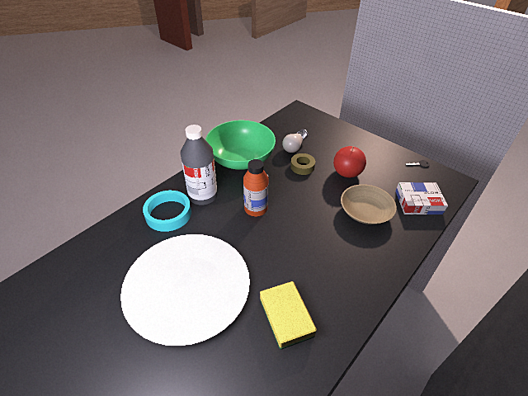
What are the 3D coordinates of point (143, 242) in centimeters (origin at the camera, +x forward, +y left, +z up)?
(71.2, 23.3, -8.6)

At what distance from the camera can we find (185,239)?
0.700 meters

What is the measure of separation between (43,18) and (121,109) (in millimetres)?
1825

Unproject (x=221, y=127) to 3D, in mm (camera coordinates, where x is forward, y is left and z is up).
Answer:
(909, 105, 175)

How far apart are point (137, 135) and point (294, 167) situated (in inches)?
74.40

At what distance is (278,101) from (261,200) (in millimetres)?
2197

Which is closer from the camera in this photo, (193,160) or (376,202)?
(193,160)

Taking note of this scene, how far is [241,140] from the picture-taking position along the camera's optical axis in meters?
0.931

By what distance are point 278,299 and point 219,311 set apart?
0.098 meters

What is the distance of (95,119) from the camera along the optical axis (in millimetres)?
2604

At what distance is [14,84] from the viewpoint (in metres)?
2.941

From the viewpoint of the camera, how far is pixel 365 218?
0.759 metres

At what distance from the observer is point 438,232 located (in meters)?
0.739

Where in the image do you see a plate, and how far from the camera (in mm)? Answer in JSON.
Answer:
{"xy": [185, 289], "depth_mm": 635}

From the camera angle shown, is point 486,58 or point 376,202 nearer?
point 376,202

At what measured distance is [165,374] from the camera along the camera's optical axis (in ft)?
1.771

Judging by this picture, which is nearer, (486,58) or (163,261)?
(163,261)

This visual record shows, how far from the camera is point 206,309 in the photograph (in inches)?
23.97
